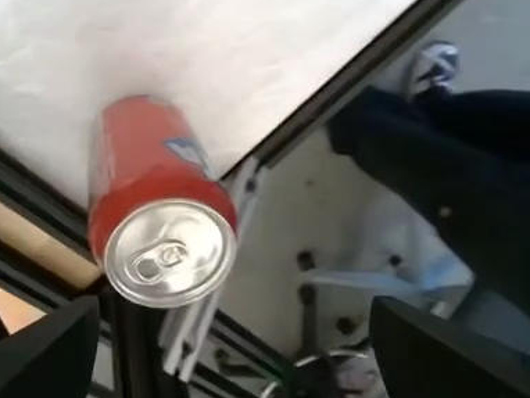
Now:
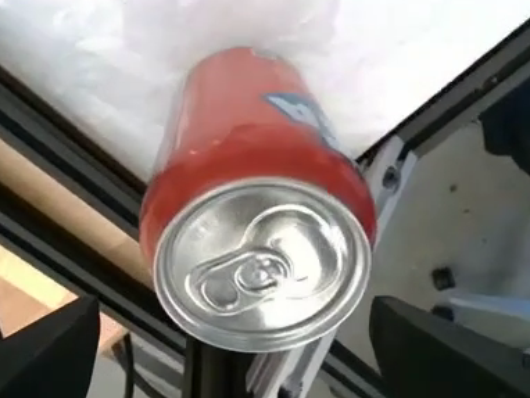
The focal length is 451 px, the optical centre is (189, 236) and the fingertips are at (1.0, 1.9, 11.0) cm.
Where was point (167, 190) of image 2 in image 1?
[108, 209]
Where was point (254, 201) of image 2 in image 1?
[164, 212]
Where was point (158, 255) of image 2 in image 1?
[107, 251]
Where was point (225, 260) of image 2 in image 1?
[148, 249]
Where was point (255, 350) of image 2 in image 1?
[169, 305]
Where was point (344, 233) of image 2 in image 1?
[219, 229]
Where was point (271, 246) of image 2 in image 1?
[176, 238]
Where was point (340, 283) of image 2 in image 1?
[218, 259]
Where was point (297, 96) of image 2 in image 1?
[185, 140]
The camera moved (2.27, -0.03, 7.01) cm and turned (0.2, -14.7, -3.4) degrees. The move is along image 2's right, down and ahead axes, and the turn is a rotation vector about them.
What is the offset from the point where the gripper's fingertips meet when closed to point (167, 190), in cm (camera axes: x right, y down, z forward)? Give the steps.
Same point in image 1: (108, 209)
Lens distortion: small
Corrected for the turn = (108, 209) rotated by (-0.2, 14.7, 3.4) degrees = (226, 210)
Disparity in x = 226 - 167 = 59 px
Pixels from centre = 226 - 189 = 37 px
Depth = (focal length * move right - pixels from centre * move ahead) / disparity = (451 * 2.27 - 37 * 7.01) / 59 = (1023.77 - 259.37) / 59 = 764.4 / 59 = 13.0 cm
Right of the camera = (x - centre x) * depth / focal length = (167 - 189) * 13.0 / 451 = -0.6 cm
Down from the camera = (y - centre y) * depth / focal length = (190 - 236) * 13.0 / 451 = -1.3 cm
From the fingertips = (right, down, depth) - fingertips = (-0.6, -1.3, 13.0) - (1.0, 1.9, 11.0) = (-1.6, -3.2, 2.0) cm
Between the fingers? no
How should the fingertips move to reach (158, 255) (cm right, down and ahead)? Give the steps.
Same point in image 1: (107, 251)
Lens distortion: small
Corrected for the turn = (107, 251) rotated by (-0.2, 14.7, 3.4) degrees = (223, 251)
Disparity in x = 223 - 158 = 65 px
Pixels from centre = 223 - 189 = 34 px
Depth = (focal length * move right - pixels from centre * move ahead) / disparity = (451 * 2.27 - 34 * 7.01) / 65 = (1023.77 - 238.34) / 65 = 785.43 / 65 = 12.1 cm
Right of the camera = (x - centre x) * depth / focal length = (158 - 189) * 12.1 / 451 = -0.8 cm
Down from the camera = (y - centre y) * depth / focal length = (255 - 236) * 12.1 / 451 = 0.5 cm
From the fingertips = (right, down, depth) - fingertips = (-0.8, 0.5, 12.1) - (1.0, 1.9, 11.0) = (-1.8, -1.4, 1.1) cm
Between the fingers? maybe
